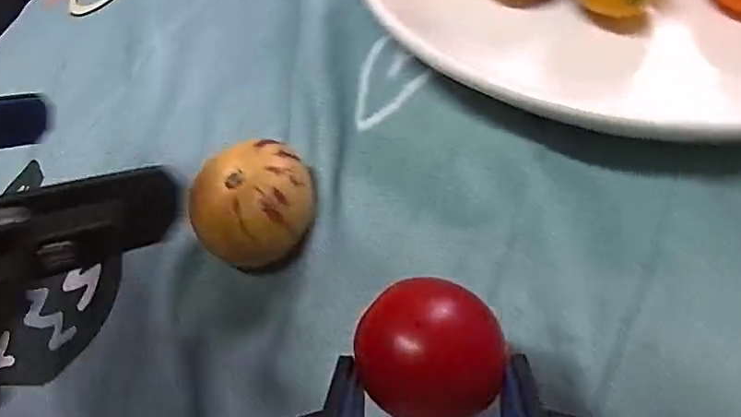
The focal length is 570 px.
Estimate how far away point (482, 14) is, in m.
0.22
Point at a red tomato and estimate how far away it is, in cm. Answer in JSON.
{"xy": [430, 345], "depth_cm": 10.8}
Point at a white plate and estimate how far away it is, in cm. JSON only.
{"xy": [701, 75], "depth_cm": 18.6}
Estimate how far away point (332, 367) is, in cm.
17.1
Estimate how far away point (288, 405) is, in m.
0.17
